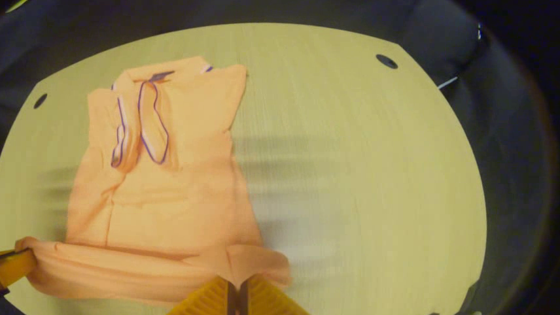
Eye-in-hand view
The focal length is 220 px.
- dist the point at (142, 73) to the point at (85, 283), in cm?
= 38.5
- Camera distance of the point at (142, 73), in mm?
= 288
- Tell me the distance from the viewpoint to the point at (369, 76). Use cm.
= 35.2
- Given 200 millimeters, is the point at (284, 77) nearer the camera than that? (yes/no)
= No.
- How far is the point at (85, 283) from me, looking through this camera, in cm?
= 11.4
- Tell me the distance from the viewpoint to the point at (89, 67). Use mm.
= 308
